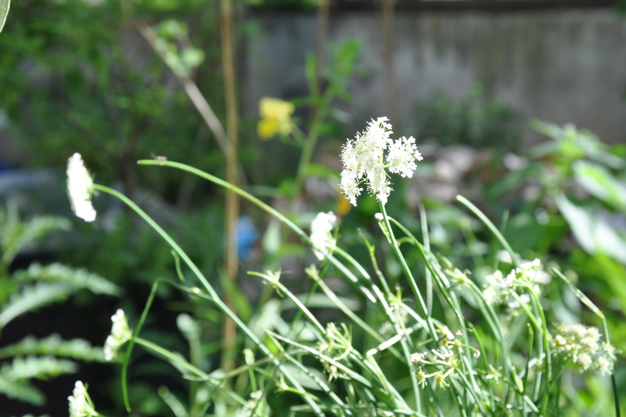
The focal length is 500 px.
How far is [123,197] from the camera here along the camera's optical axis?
0.32 metres

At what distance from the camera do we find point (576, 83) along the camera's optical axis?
3.57 metres

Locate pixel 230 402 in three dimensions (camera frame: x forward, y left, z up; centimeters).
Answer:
(101, 17, -40)

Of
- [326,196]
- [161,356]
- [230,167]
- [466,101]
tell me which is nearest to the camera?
[230,167]

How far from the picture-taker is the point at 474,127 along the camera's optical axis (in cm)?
331

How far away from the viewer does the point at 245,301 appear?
117cm

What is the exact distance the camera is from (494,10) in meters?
3.54

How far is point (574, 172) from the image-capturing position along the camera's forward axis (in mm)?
1219

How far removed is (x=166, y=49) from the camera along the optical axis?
1113 mm

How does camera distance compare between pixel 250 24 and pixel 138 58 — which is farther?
pixel 138 58

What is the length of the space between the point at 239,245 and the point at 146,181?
4.60 ft

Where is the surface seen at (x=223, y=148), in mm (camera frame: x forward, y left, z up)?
(1059, 190, 128)

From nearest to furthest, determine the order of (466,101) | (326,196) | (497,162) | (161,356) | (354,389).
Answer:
1. (354,389)
2. (161,356)
3. (497,162)
4. (326,196)
5. (466,101)

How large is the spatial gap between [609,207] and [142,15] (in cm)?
150

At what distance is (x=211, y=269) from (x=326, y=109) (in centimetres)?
79

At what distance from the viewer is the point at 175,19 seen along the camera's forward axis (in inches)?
91.6

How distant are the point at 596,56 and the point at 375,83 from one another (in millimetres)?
1559

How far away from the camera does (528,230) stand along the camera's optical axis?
1155mm

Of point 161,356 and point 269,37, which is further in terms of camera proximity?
point 269,37

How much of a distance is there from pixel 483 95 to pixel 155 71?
2682 mm

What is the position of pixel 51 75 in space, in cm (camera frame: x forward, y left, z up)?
(168, 88, 45)

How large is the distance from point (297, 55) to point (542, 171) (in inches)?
103

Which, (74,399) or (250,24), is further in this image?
(250,24)
